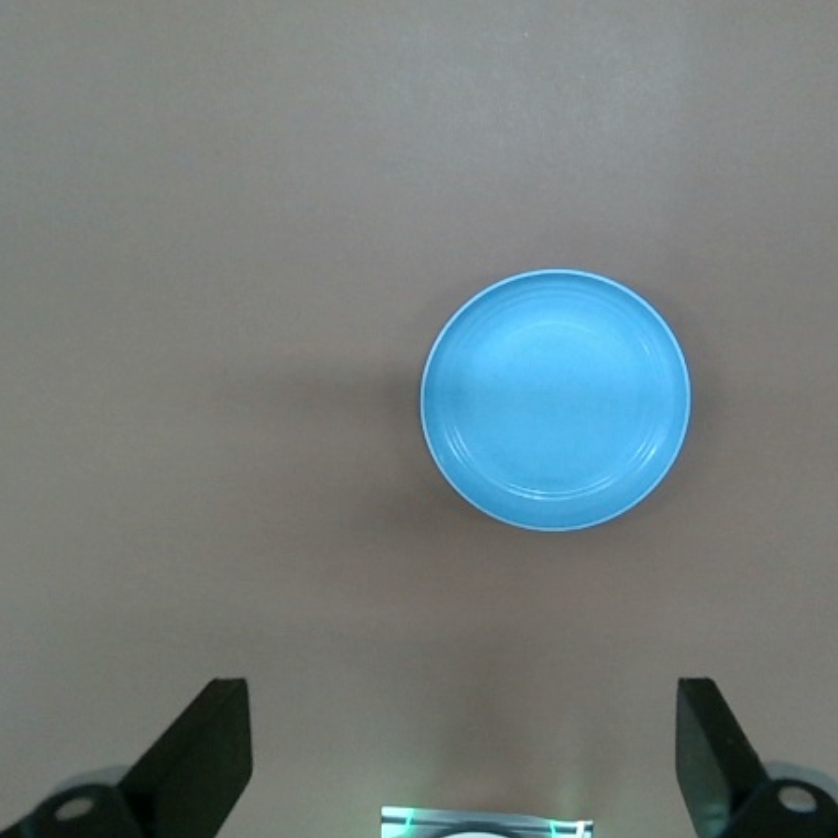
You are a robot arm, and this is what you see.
lateral offset of the blue plate near (558, 399) from the gripper fingers?

4.5 cm to the right

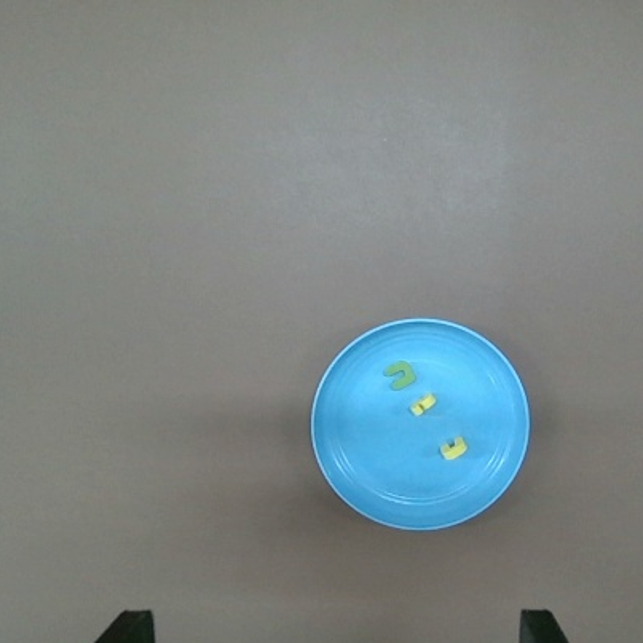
lateral offset of the blue plate near (375, 453) from the gripper fingers?

0.7 cm to the right

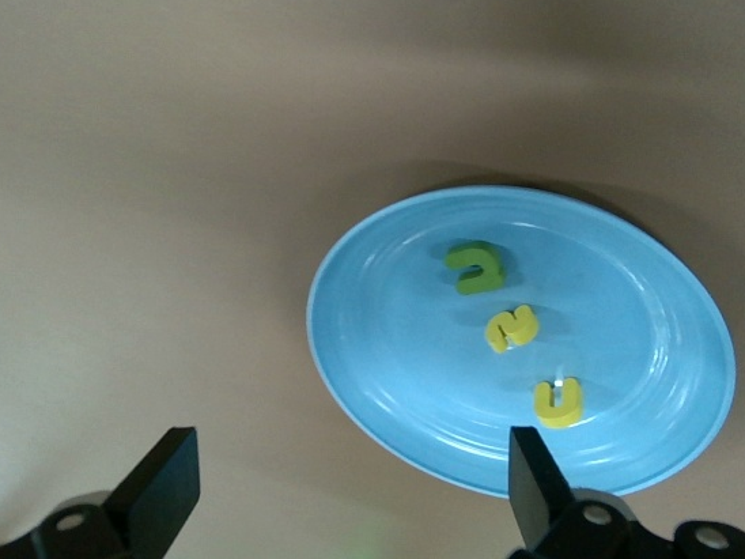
lateral offset of the blue plate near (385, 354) from the gripper fingers?

0.8 cm to the right

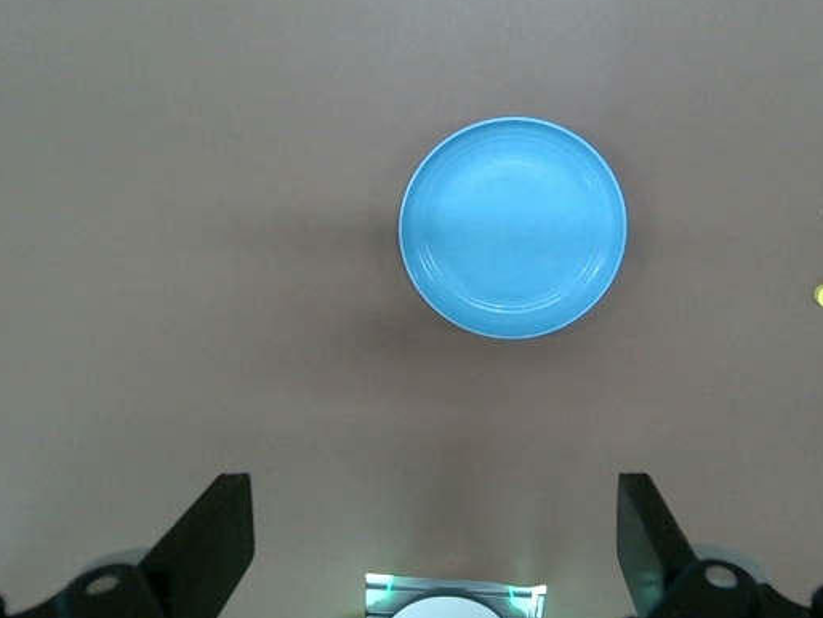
lateral offset of the blue plate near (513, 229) from the gripper fingers?

4.3 cm to the right

